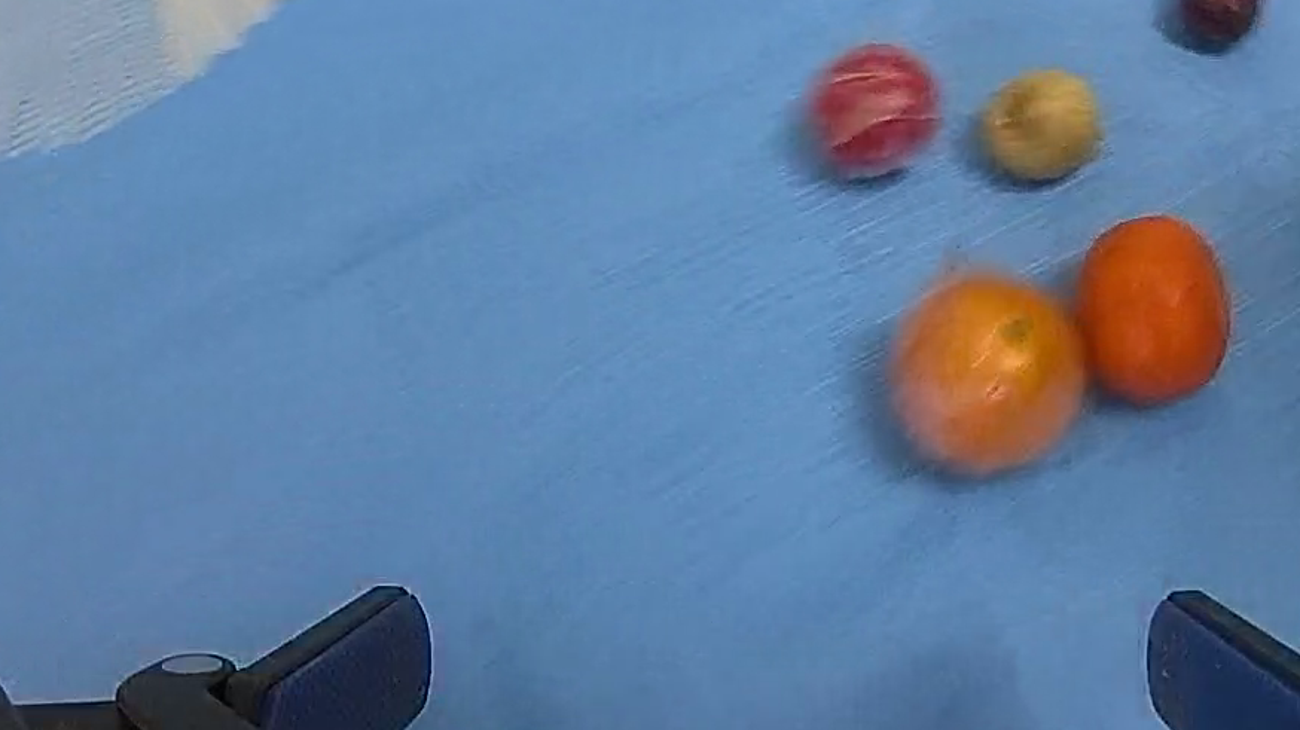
Input: For reaching the orange @ (1154, 308), does the small yellow fruit @ (1038, 127) go up or down in the picture?
Output: down
Input: Is the width of the small yellow fruit @ (1038, 127) greater than 1.2cm? (yes/no)
Output: yes
Input: For horizontal centring in the photo, must the small yellow fruit @ (1038, 127) travel left or right?
Output: left
